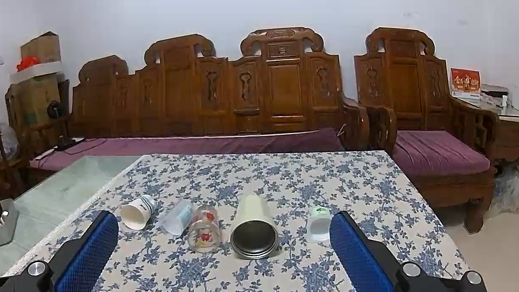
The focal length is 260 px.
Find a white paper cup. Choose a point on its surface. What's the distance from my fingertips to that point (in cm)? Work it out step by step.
Where the fingertips would meet: at (225, 213), depth ≈ 12.9 cm
White paper cup: at (135, 214), depth ≈ 58.1 cm
Ahead = object depth - fingertip depth = 58.1 - 12.9 = 45.2 cm
Right of the fingertips ≈ -21.3 cm
Down from the fingertips ≈ 13.7 cm
Straight-line distance = √(ahead² + right² + down²) = √(45.2² + (-21.3)² + 13.7²) = 51.8 cm
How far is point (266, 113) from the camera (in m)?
1.584
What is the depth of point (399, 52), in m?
1.292
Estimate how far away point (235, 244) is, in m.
0.467
